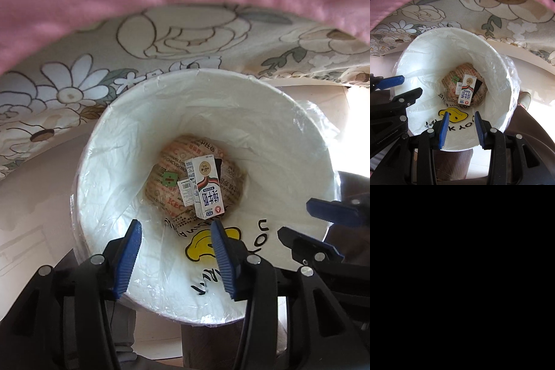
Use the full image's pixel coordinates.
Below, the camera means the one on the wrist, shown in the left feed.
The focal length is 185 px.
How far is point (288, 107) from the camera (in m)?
0.14
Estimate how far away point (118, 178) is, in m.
0.20
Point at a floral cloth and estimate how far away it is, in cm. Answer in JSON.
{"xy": [61, 99], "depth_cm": 9.2}
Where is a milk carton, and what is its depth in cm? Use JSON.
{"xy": [207, 187], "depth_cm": 35.4}
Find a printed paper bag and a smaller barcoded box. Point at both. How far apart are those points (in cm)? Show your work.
Printed paper bag: pixel (173, 175), depth ≈ 39.3 cm
Smaller barcoded box: pixel (185, 192), depth ≈ 37.7 cm
Gap in the image plane ≈ 4.4 cm
Depth gap = 39.3 - 37.7 = 1.6 cm
Straight-line distance = sqrt(gap in the image plane^2 + depth gap^2) = sqrt(4.4^2 + 1.6^2) = 4.7 cm
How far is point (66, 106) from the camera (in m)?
0.11
